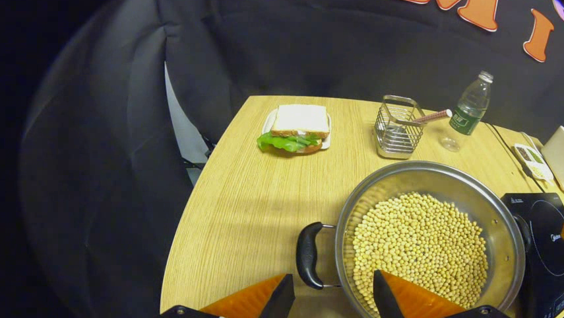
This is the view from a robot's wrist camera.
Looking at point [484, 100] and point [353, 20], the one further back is point [353, 20].
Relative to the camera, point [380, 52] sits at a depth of 408 millimeters.
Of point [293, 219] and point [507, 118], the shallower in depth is point [293, 219].
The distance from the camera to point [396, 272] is 200 millimeters.
